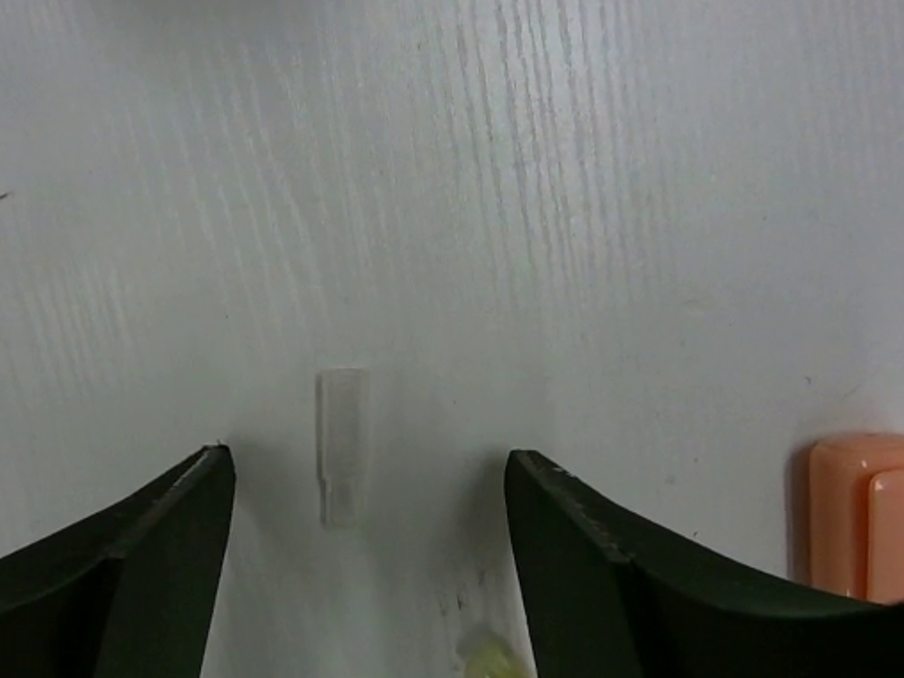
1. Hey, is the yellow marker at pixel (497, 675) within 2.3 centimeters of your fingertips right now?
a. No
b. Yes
a
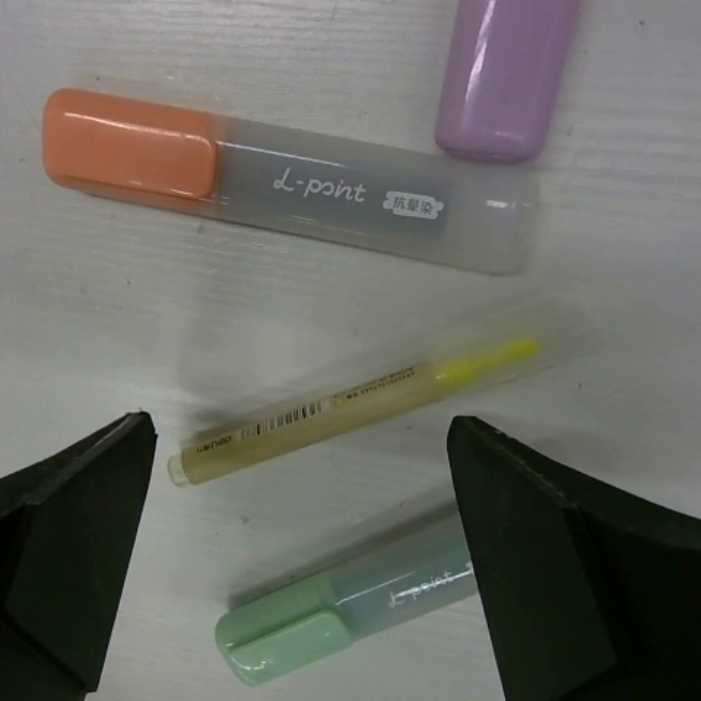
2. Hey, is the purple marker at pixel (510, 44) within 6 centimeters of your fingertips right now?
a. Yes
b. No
b
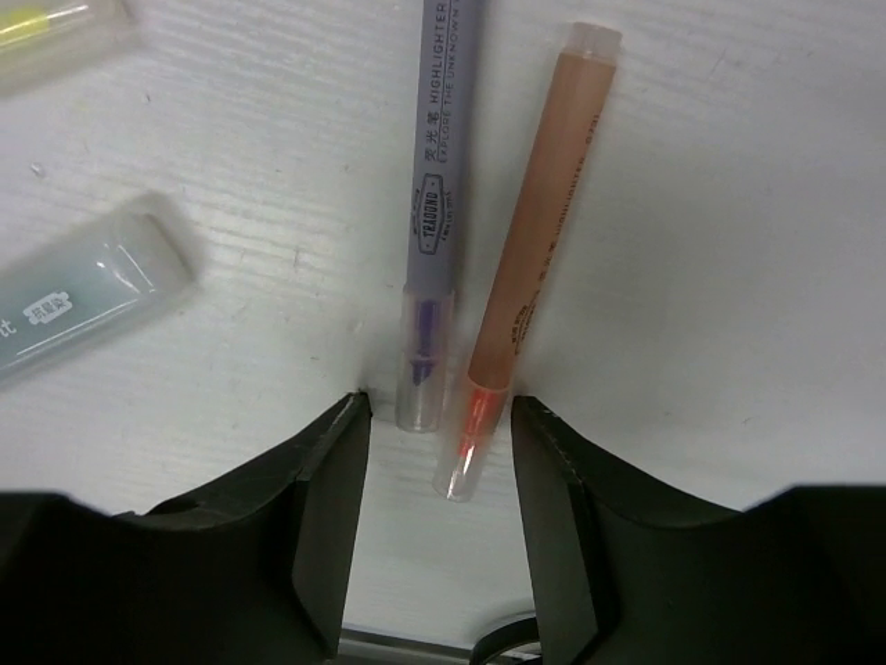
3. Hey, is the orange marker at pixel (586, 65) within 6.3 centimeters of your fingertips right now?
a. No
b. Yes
a
